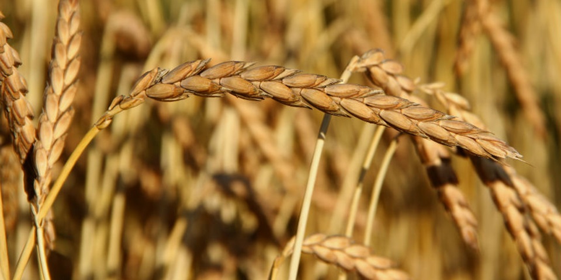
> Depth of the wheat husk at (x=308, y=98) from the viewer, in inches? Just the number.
9.6
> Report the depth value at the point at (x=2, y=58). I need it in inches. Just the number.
10.0
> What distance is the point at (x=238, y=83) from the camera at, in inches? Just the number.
9.6
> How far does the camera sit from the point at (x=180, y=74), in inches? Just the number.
9.8
